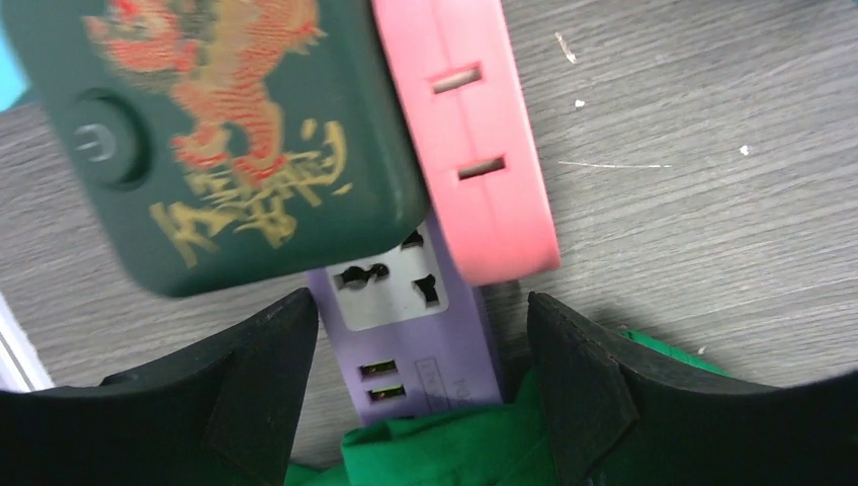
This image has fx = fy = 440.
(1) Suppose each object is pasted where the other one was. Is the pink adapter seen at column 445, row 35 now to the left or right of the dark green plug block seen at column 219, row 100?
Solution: left
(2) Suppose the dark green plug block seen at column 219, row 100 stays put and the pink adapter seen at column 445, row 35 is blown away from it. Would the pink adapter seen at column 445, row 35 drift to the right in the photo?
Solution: yes
